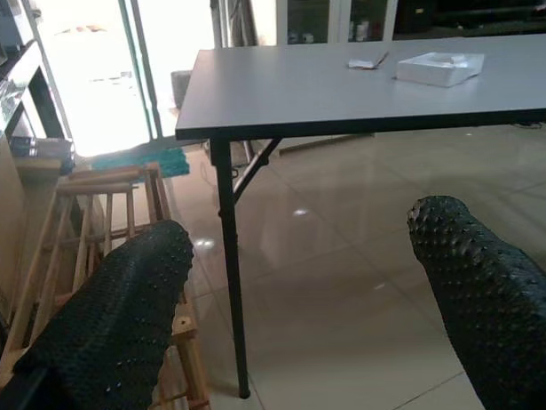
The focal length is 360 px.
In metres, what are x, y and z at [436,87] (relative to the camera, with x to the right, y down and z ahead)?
(0.301, -0.217, 0.658)

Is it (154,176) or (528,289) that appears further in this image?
(154,176)

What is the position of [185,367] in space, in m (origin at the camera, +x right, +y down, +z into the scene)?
(-0.139, 0.259, 0.571)

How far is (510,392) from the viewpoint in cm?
6.3

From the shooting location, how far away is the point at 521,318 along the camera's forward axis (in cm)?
6.1

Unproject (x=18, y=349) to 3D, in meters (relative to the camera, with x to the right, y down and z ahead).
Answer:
(-0.347, 0.196, 0.487)

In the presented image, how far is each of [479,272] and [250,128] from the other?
0.466 meters

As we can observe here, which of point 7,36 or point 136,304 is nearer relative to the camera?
point 136,304

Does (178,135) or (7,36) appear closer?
(178,135)

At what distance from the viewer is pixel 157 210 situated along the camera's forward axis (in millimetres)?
795

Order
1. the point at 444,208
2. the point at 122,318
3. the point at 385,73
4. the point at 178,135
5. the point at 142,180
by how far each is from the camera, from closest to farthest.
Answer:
1. the point at 122,318
2. the point at 444,208
3. the point at 178,135
4. the point at 385,73
5. the point at 142,180

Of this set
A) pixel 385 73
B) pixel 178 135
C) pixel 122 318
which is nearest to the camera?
pixel 122 318

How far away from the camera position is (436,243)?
0.088m

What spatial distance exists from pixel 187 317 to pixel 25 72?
3.235ft

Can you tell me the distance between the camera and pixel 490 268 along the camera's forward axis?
0.231ft

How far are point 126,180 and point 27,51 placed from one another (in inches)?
28.27

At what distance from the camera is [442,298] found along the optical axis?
85 millimetres

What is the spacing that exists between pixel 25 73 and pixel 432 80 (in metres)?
1.120

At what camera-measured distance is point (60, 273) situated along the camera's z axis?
2.120 feet

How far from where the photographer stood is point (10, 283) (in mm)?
597

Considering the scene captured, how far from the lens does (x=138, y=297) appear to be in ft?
0.226

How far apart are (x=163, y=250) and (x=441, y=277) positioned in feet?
0.218
